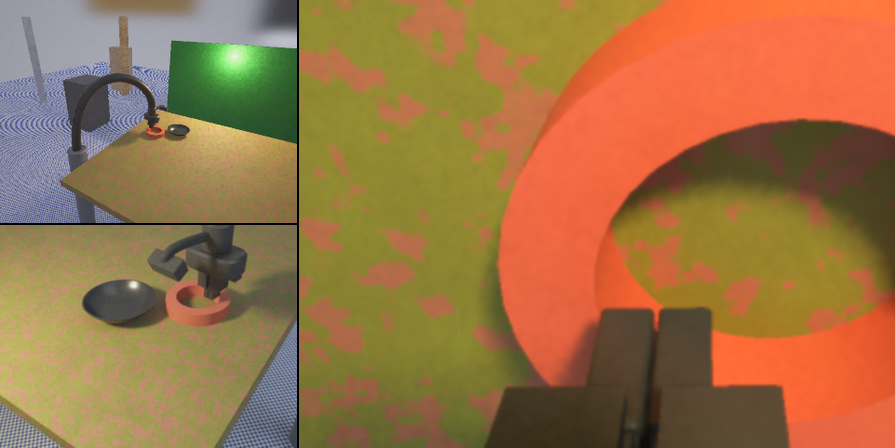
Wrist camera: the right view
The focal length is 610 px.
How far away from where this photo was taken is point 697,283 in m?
0.150

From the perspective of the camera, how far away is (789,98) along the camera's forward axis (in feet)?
0.302

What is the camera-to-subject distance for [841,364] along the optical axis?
0.473ft

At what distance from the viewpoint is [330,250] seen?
0.519 ft

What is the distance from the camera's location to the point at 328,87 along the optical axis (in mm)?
131

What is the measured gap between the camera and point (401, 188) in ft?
0.474

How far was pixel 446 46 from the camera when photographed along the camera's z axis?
0.122 metres
